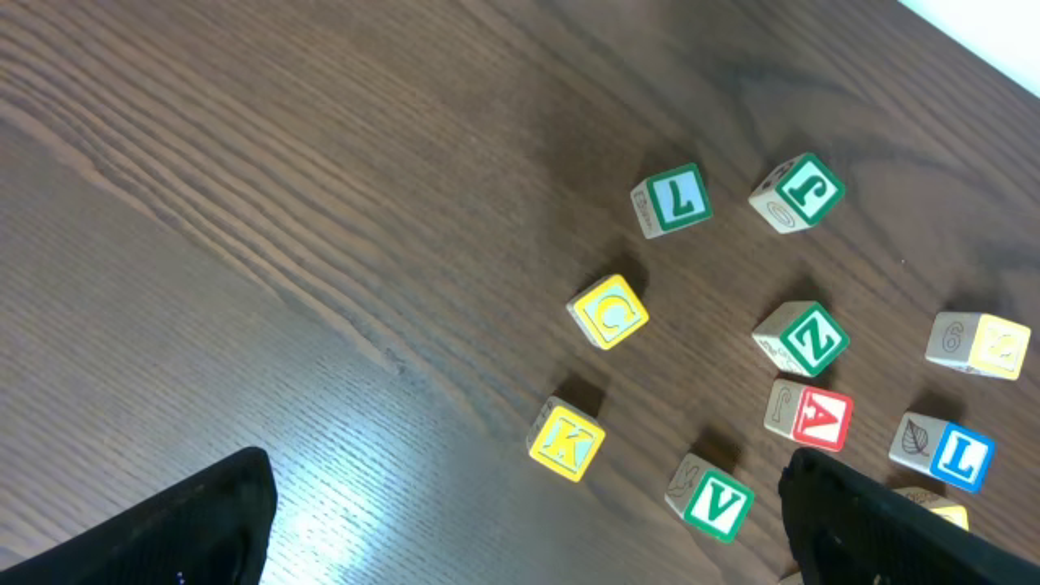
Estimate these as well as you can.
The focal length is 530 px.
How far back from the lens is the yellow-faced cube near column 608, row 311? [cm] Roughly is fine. 27 centimeters.
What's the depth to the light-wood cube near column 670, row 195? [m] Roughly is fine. 0.28 meters.
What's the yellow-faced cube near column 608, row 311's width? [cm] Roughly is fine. 3 centimeters.
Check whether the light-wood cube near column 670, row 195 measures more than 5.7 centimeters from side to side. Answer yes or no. No.
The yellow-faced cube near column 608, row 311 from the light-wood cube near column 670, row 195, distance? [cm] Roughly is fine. 7 centimeters.
